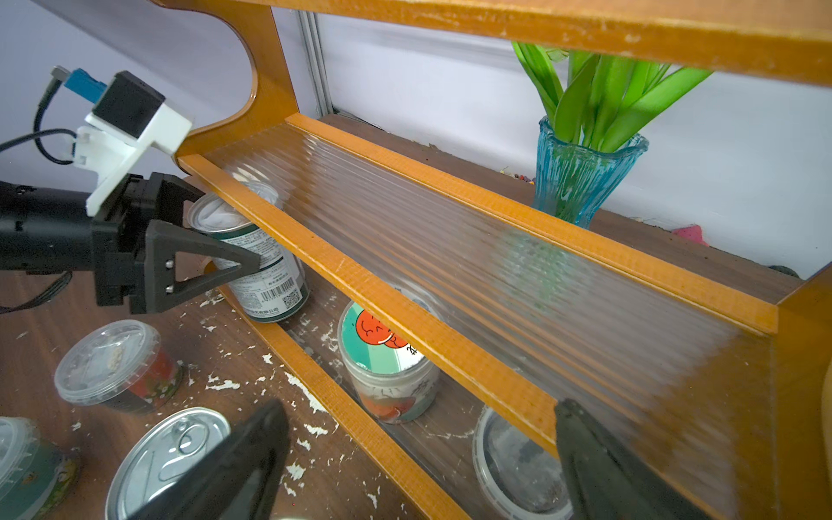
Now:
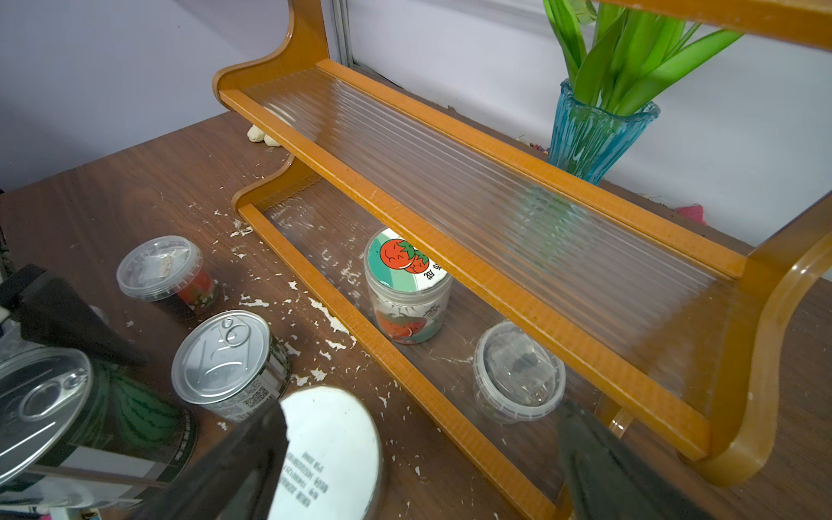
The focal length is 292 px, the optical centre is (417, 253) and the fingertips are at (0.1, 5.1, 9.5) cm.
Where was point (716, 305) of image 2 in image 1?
[751, 368]
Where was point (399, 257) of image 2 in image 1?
[378, 328]
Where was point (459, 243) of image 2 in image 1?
[439, 320]
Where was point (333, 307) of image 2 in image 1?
[311, 385]
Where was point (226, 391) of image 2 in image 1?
out of view
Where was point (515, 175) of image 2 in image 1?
[501, 223]
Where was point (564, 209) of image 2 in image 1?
[557, 260]
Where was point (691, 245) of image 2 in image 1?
[709, 296]
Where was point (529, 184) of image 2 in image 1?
[517, 232]
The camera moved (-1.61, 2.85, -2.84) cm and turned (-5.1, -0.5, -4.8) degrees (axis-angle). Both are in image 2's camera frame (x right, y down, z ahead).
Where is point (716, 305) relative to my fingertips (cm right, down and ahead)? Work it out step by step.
In image 1: (751, 368)
Lens distortion: small
Corrected for the turn = (751, 368) rotated by (5.1, 0.5, 4.8) degrees = (736, 366)
Parallax in y = 366 - 305 = 61 px
Pixels from centre = 366 - 253 = 113 px
Depth = (focal length × move down - pixels from centre × move ahead) / parallax = (292 × 2.85 - 113 × (-2.84)) / 61 = (832.2 - (-320.92)) / 61 = 1153.12 / 61 = 18.9 cm
Right of the camera ≈ 19.5 cm
Down from the camera ≈ 3.1 cm
From the fingertips = (right, down, depth) - fingertips = (19.5, 3.1, 18.9) - (0.1, 5.1, 9.5) = (19.4, -2.0, 9.4) cm
Between the fingers? no
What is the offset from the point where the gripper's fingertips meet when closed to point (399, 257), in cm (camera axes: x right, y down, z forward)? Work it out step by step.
In image 1: (378, 328)
Lens distortion: small, but non-square pixels can throw off triangulation
Estimated depth ≈ 26.0 cm
Right of the camera = (x - centre x) × depth / focal length = (399 - 417) × 26.0 / 292 = -1.6 cm
Down from the camera = (y - centre y) × depth / focal length = (257 - 253) × 26.0 / 292 = 0.4 cm
From the fingertips = (right, down, depth) - fingertips = (-1.6, 0.4, 26.0) - (0.1, 5.1, 9.5) = (-1.7, -4.7, 16.5) cm
Between the fingers? no
